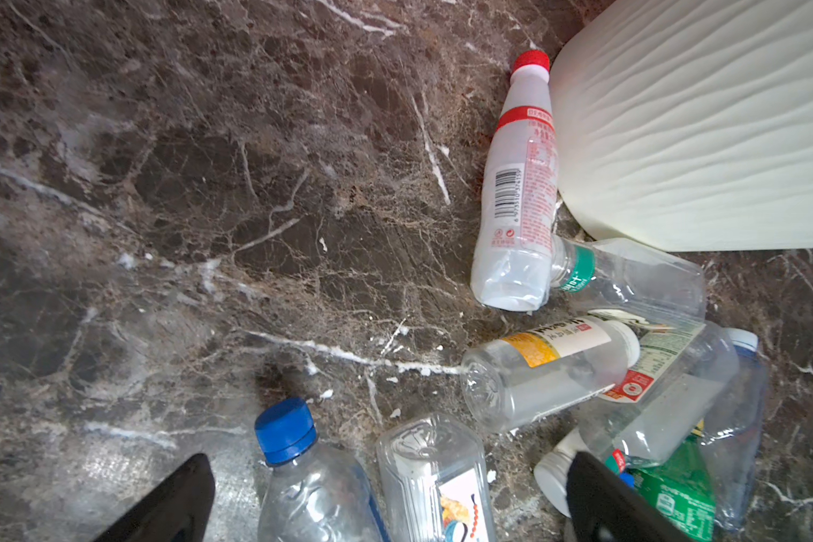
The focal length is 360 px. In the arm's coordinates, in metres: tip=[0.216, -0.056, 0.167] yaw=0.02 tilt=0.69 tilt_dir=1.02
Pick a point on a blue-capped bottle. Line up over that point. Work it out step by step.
Blue-capped bottle: pixel (324, 541)
Going straight down, the gripper lands at: (291, 371)
Gap right in the picture ≈ 0.007 m
Gap up in the picture ≈ -0.066 m
Picture right, in the arm's axes = (cos(yaw), sin(yaw)) = (cos(0.02), sin(0.02)) = (1.000, 0.020)
Picture up, in the arm's axes = (-sin(yaw), cos(yaw)) = (-0.020, 1.000)
Move = gap right × picture right + gap up × picture up = 0.007 × (1.000, 0.020) + (-0.066) × (-0.020, 1.000) = (0.008, -0.066) m
Goal = tip + move = (0.216, -0.056) + (0.008, -0.066) = (0.224, -0.122) m
Distance to move = √(0.008² + (-0.066)²) = 0.066 m
Lined up before the move (within 0.02 m)? 0.066 ≥ 0.02, so no
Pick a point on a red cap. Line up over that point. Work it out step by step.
Red cap: pixel (534, 57)
Going straight down, the gripper lands at: (291, 371)
Gap right in the picture ≈ 0.188 m
Gap up in the picture ≈ 0.234 m
Picture right, in the arm's axes = (cos(yaw), sin(yaw)) = (cos(0.02), sin(0.02)) = (1.000, 0.020)
Picture up, in the arm's axes = (-sin(yaw), cos(yaw)) = (-0.020, 1.000)
Move = gap right × picture right + gap up × picture up = 0.188 × (1.000, 0.020) + 0.234 × (-0.020, 1.000) = (0.183, 0.238) m
Goal = tip + move = (0.216, -0.056) + (0.183, 0.238) = (0.399, 0.182) m
Distance to move = √(0.183² + 0.238²) = 0.300 m
Lined up before the move (within 0.02 m)? 0.300 ≥ 0.02, so no
